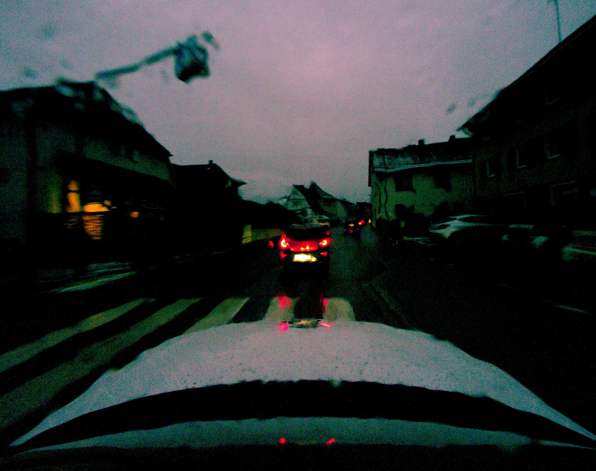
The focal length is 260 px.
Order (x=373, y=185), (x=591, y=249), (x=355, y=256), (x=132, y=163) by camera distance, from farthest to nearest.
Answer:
1. (x=373, y=185)
2. (x=132, y=163)
3. (x=355, y=256)
4. (x=591, y=249)

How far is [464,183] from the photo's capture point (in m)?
22.9

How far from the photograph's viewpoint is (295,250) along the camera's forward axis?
310 inches

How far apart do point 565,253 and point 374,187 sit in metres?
23.3

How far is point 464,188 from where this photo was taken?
75.2 ft

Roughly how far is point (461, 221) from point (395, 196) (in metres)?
13.8

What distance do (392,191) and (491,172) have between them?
8.75 meters

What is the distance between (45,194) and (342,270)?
44.7 feet

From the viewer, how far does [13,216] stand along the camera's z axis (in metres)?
11.5

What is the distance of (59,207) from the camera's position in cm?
1244

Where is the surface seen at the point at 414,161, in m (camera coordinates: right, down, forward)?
(11.07, -6.96, 24.59)

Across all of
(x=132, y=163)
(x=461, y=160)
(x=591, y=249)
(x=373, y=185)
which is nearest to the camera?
(x=591, y=249)

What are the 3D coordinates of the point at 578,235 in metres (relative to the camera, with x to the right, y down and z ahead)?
(5.88, -0.01, 5.52)

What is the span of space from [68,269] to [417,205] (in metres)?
24.5

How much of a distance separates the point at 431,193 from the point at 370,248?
13.8 metres

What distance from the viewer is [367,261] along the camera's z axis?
32.2 ft

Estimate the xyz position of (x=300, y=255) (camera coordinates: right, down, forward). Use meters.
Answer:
(0.10, 0.57, 7.85)

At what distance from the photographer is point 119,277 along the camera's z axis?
7801 millimetres

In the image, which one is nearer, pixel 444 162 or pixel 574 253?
pixel 574 253

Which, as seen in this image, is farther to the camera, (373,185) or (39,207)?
(373,185)

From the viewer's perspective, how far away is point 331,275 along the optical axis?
7.61 meters

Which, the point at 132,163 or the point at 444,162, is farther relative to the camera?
the point at 444,162

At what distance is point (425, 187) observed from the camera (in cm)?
2384
